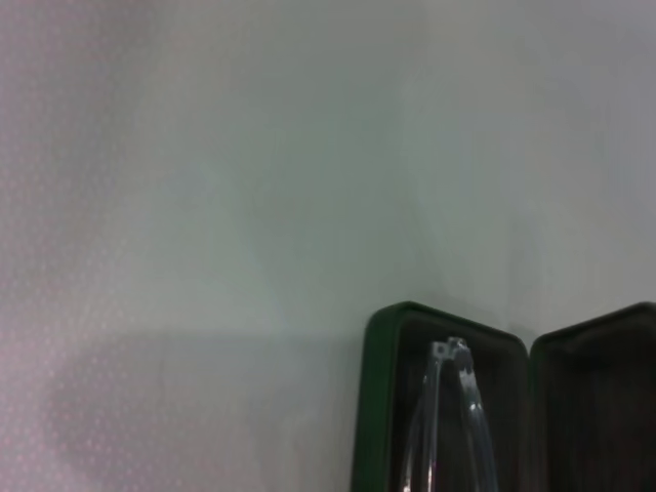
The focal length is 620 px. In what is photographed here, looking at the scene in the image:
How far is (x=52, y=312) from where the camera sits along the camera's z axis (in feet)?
0.49

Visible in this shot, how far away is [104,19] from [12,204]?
0.201ft

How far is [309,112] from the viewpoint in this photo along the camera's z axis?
0.692 feet

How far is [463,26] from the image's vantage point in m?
0.27

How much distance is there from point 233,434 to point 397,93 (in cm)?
13.8

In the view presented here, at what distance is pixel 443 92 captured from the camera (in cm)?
25.0

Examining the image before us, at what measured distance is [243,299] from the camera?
0.18 meters

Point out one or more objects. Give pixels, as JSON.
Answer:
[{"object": "clear glasses", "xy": [470, 392]}, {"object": "case", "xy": [381, 411]}]

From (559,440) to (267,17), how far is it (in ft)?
0.54

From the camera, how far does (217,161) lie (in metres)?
0.19

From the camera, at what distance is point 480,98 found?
0.855ft

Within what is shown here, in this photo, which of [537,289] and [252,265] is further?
[537,289]

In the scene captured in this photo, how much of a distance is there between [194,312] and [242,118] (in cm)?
6.5

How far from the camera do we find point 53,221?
6.10 inches

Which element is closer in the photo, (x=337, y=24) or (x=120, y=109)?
(x=120, y=109)

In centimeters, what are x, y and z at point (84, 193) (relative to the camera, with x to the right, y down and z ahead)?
(-6.4, -1.4, 16.1)

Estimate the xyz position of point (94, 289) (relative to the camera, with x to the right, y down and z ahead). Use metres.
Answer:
(-0.060, 0.010, 0.156)
